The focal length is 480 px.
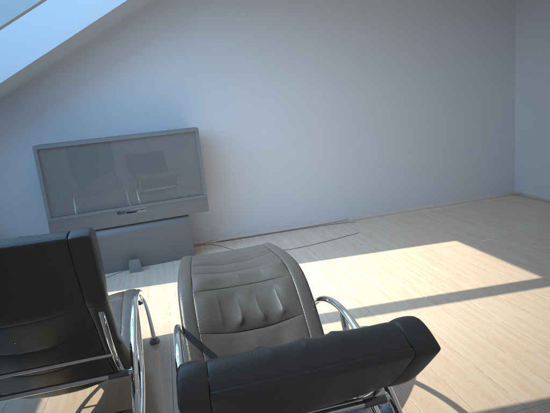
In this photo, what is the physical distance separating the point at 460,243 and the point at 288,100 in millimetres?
2602

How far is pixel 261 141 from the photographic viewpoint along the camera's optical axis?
19.3 ft

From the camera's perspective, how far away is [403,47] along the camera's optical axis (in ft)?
19.9

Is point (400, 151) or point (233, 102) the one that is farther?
point (400, 151)

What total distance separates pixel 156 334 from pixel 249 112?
10.1 feet

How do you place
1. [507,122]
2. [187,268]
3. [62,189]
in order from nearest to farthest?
1. [187,268]
2. [62,189]
3. [507,122]

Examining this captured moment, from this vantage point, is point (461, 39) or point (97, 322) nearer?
point (97, 322)

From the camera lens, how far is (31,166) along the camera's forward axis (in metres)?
5.33

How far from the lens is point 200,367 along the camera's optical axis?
129cm

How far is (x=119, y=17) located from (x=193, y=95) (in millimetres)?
1119

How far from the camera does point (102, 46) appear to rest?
17.3 feet

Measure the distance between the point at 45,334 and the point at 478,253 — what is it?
4010 mm

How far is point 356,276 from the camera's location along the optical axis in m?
4.37

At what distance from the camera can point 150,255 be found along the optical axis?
17.4 feet

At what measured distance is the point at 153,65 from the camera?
17.8 ft

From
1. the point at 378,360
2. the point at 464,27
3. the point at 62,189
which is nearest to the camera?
the point at 378,360

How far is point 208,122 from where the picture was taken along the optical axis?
18.7ft

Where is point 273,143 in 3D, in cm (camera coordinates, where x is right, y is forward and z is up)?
(-2, 592, 78)

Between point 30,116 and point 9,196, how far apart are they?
3.03 feet

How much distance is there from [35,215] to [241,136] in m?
2.55

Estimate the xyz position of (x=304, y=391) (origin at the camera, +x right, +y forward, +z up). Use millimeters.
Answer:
(81, 1323, -514)

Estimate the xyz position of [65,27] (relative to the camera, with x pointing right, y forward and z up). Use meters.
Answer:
(-2.00, 4.55, 1.70)

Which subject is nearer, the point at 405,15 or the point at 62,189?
the point at 62,189
